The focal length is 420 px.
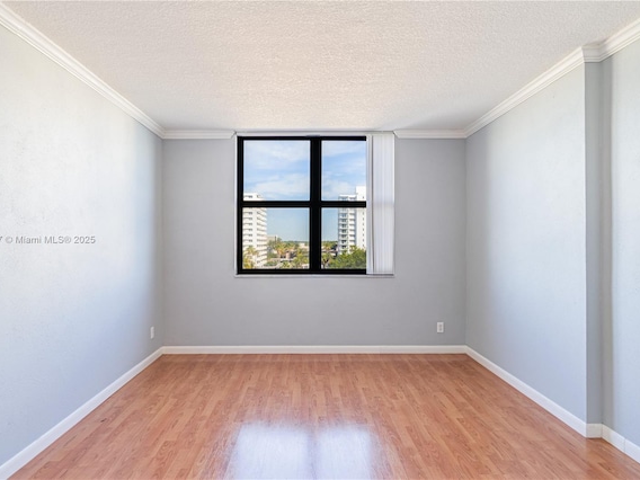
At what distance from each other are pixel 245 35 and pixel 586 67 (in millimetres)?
2248

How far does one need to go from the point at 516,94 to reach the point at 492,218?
1189mm

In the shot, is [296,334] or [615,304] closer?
[615,304]

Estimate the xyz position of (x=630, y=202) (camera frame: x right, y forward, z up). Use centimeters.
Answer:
(187, 256, 23)

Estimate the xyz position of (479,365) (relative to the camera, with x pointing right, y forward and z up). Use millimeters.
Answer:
(1671, 4417, -1319)

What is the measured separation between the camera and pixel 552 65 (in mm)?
3067

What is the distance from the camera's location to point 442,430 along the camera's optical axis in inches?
112

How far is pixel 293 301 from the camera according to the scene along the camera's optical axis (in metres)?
4.82

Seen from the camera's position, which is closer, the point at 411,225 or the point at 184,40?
the point at 184,40

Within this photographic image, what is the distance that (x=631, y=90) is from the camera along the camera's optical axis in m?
2.56

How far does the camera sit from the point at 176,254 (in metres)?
4.77

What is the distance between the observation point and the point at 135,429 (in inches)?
111

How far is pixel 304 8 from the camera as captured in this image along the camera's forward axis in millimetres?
2262

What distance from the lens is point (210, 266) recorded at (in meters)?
4.77

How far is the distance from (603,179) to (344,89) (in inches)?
77.7

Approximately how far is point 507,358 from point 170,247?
3.70 meters

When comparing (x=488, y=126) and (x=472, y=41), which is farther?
(x=488, y=126)

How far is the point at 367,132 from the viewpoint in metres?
4.83

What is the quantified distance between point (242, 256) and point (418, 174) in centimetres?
228

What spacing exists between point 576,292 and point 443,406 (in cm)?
129

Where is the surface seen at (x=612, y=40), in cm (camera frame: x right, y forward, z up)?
(182, 264, 125)

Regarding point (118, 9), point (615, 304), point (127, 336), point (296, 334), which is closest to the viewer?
point (118, 9)

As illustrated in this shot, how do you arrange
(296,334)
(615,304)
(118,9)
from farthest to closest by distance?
(296,334) → (615,304) → (118,9)
